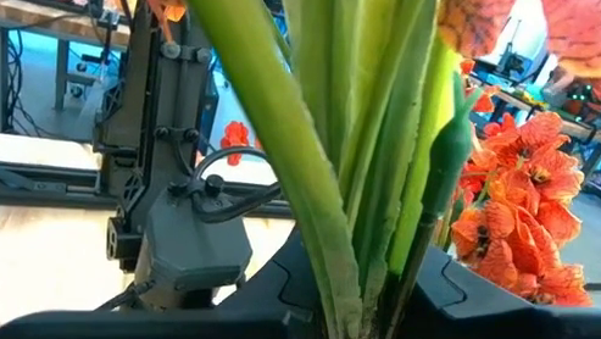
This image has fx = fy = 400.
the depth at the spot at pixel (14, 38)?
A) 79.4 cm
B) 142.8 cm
B)
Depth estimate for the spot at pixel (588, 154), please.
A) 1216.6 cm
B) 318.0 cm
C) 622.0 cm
B)
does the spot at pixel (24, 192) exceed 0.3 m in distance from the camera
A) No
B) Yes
B)
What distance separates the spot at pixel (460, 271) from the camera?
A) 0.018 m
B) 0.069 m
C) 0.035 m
B)
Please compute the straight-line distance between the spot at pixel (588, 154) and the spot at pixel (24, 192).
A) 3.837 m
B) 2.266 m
A)
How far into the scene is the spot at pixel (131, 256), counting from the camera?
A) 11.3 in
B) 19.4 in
A)
